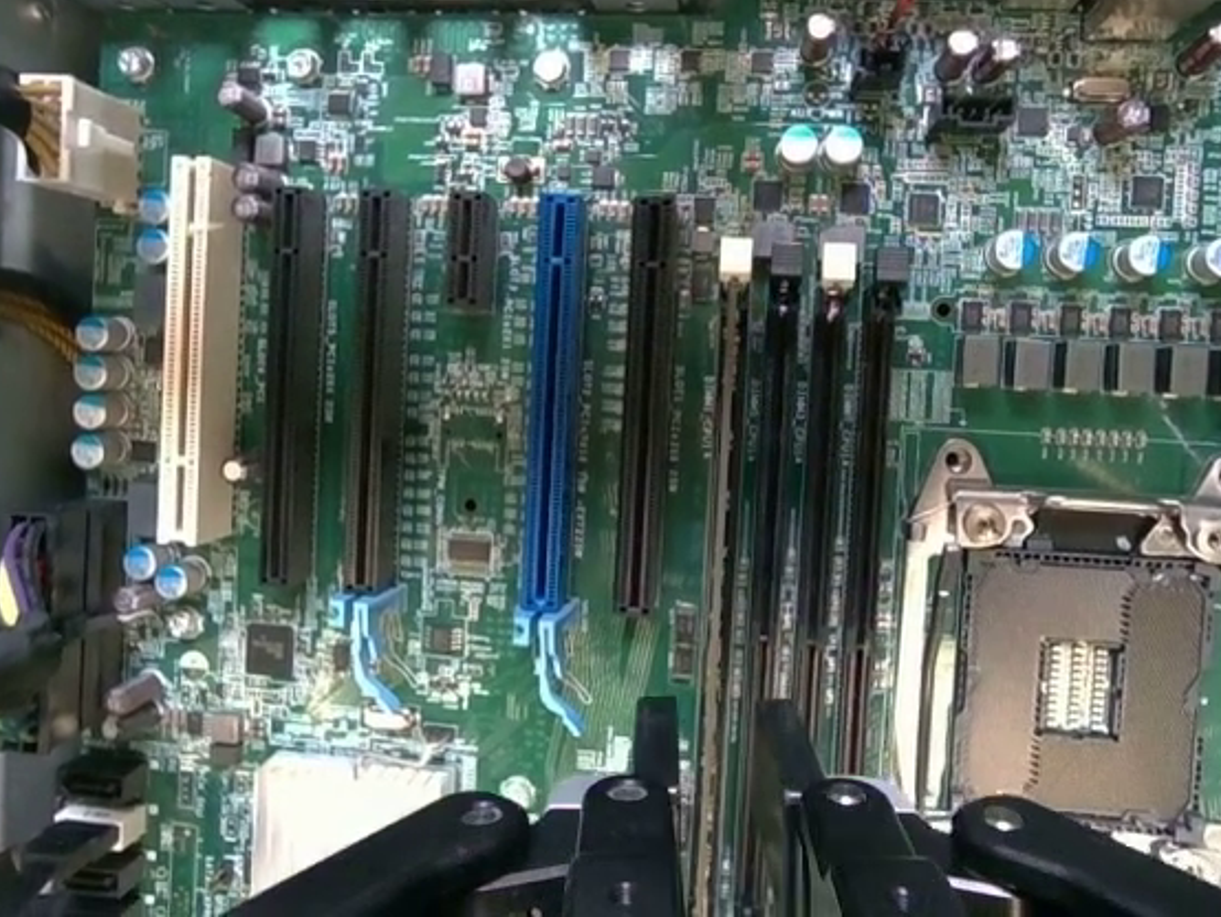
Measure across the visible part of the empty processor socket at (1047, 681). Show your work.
Actual span ~ 4.7 cm
Opposite edges: (964, 676), (1191, 692)
Apparent span = sqrt((1191 - 964)**2 + (692 - 676)**2) = 228 px
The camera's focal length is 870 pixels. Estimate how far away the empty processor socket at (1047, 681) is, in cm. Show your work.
Distance from the camera = focal length * actual span / apparent span = 870 * 4.7 / 228 = 17.9 cm
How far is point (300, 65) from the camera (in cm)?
20.0
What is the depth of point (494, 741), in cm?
20.0
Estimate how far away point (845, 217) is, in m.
0.189
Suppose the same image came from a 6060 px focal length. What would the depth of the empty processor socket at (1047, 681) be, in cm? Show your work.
Distance from the camera = focal length * actual span / apparent span = 6060 * 4.7 / 228 = 124.9 cm
